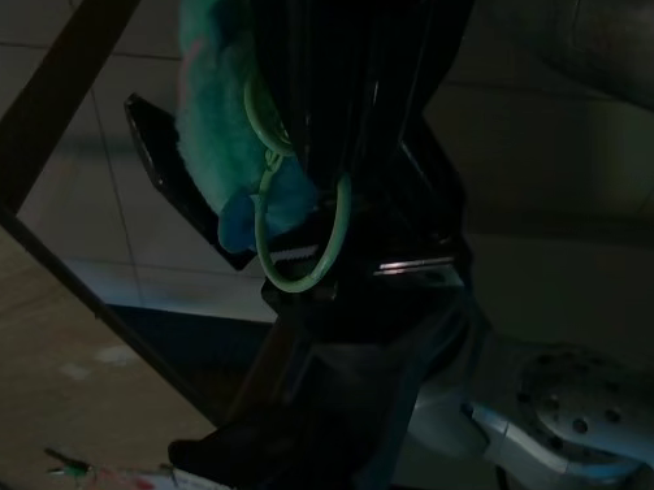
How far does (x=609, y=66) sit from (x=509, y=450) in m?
0.278

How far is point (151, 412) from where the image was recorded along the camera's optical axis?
15.90 inches

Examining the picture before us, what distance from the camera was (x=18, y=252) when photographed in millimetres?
276

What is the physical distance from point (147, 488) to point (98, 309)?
292mm

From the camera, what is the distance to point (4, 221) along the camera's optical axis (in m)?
0.265

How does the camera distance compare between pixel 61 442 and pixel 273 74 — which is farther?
pixel 61 442

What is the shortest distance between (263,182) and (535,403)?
0.563 ft

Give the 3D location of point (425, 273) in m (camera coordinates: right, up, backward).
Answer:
(0.034, -0.010, -0.179)

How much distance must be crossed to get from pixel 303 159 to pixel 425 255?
94mm

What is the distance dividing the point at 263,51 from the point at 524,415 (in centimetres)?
20.7

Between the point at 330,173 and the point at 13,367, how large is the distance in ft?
1.229

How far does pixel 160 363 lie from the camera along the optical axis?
0.364 meters

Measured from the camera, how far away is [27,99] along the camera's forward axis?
0.443 meters

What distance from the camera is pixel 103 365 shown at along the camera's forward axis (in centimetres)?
35.8

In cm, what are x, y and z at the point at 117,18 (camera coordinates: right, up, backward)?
(-22.5, 24.4, -54.3)

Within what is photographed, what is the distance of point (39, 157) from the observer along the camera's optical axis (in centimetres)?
43.4

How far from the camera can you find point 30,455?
482mm

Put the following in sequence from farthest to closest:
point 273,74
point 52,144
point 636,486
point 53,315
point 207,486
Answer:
point 52,144
point 53,315
point 636,486
point 207,486
point 273,74

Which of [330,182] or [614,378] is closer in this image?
[330,182]

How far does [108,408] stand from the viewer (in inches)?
15.92

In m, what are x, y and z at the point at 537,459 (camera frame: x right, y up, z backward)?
(0.091, -0.092, -0.228)

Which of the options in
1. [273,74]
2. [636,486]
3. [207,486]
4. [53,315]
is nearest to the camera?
[273,74]

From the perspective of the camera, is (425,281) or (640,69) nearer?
(425,281)
